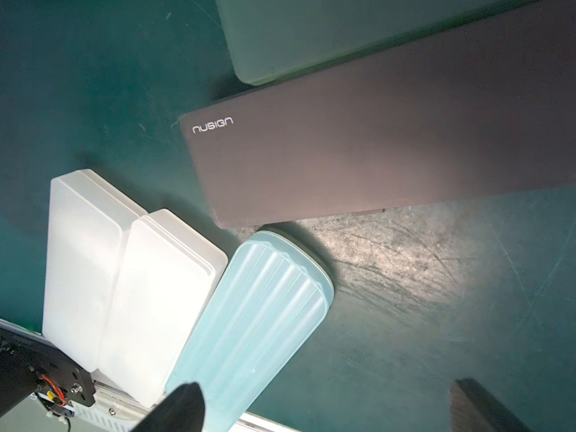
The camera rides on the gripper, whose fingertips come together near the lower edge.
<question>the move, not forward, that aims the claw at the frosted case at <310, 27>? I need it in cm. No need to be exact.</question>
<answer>left 1 and up 11</answer>
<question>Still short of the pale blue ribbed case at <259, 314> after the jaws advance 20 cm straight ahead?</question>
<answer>No</answer>
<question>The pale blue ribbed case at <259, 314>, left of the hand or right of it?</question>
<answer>left</answer>
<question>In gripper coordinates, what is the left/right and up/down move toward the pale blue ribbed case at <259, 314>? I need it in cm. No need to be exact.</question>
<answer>left 5 and down 6</answer>
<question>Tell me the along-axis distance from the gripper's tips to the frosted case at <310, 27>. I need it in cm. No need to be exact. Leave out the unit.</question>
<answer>10</answer>
